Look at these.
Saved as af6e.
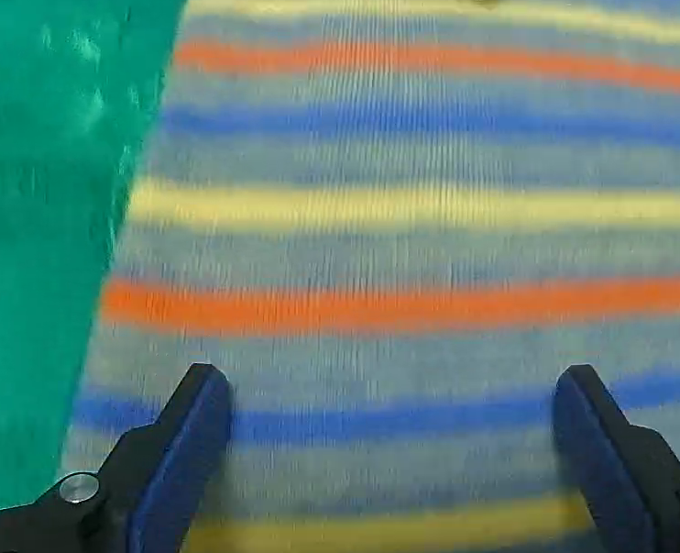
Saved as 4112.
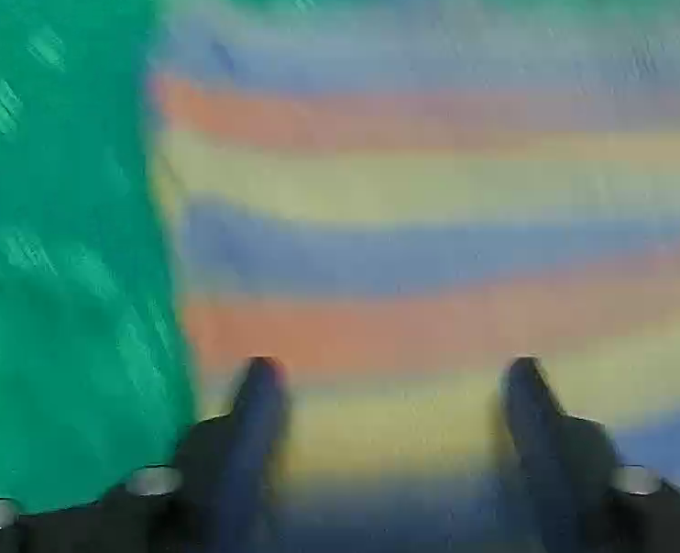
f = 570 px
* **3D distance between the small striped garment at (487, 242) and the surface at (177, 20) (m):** 0.167
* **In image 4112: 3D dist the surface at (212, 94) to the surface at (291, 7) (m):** 0.064
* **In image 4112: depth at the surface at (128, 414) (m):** 0.151
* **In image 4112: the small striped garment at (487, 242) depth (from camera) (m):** 0.184
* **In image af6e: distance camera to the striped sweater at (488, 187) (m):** 0.149
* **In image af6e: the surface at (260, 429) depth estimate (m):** 0.124
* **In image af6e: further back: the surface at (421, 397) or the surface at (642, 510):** surface at (421, 397)
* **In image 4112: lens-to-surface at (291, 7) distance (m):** 0.233
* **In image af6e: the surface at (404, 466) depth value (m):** 0.121
